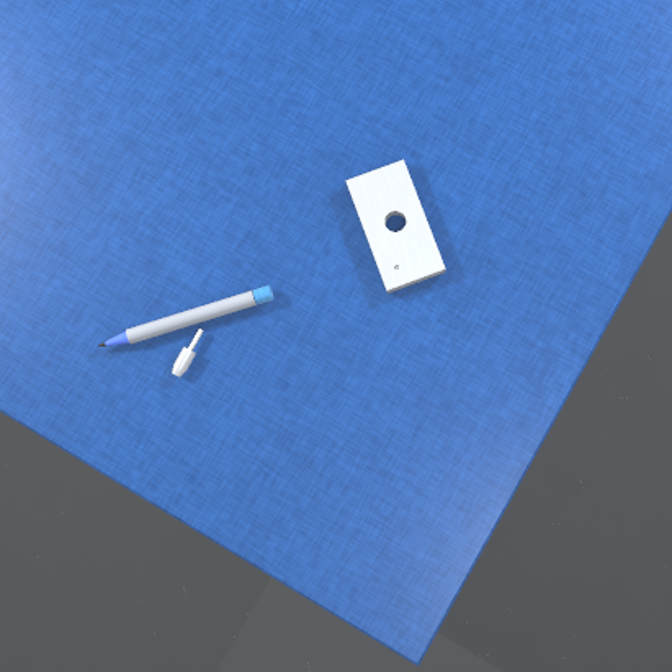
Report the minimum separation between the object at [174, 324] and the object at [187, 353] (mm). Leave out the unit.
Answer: 5
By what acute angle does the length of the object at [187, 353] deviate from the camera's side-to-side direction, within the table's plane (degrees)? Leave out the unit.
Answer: 61
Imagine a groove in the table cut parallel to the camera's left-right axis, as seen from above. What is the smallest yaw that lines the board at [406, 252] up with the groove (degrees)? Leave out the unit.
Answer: 70
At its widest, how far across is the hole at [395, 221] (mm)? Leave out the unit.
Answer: 17
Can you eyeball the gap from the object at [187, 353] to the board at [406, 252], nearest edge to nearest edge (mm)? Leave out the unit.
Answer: 144
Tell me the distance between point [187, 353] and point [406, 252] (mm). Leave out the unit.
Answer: 185
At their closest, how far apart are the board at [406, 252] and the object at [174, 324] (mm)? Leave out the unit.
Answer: 84
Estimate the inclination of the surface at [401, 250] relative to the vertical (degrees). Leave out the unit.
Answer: 90
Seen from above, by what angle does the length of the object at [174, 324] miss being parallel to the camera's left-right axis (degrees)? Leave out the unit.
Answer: 17
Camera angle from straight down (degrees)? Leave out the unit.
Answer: 10
